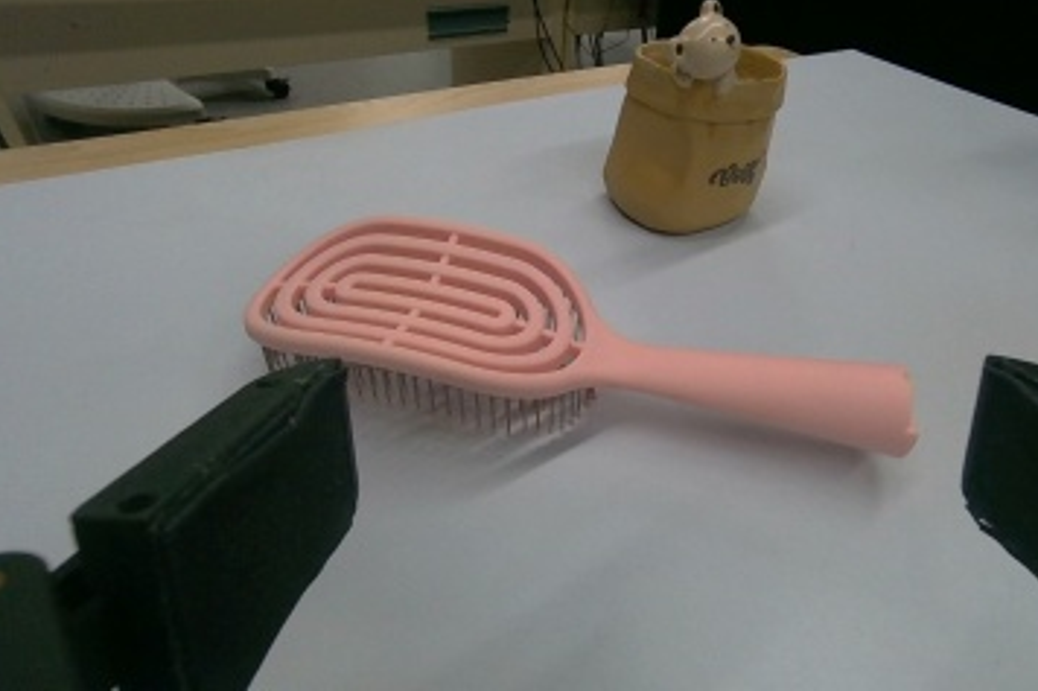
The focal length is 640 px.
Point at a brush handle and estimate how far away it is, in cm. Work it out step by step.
Location: (835, 400)
Opposite edges: (602, 352), (911, 413)
Size in pixels = sqrt((911 - 602)^2 + (413 - 352)^2) = 315 px
Real size: about 9.9 cm
Distance from the camera = focal length * real size / size in pixels = 640 * 9.9 / 315 = 20.1 cm
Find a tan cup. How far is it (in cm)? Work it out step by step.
Location: (689, 150)
Opposite edges: (620, 115), (764, 153)
Size in pixels = sqrt((764 - 620)^2 + (153 - 115)^2) = 149 px
Real size: about 7.4 cm
Distance from the camera = focal length * real size / size in pixels = 640 * 7.4 / 149 = 31.8 cm
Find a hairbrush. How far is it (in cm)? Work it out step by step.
Location: (465, 330)
Opposite edges: (278, 271), (910, 446)
Size in pixels = sqrt((910 - 278)^2 + (446 - 271)^2) = 656 px
Real size: about 21.9 cm
Distance from the camera = focal length * real size / size in pixels = 640 * 21.9 / 656 = 21.4 cm
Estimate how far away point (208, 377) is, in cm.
21.9
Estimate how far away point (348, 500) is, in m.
0.085
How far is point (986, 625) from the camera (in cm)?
17.6
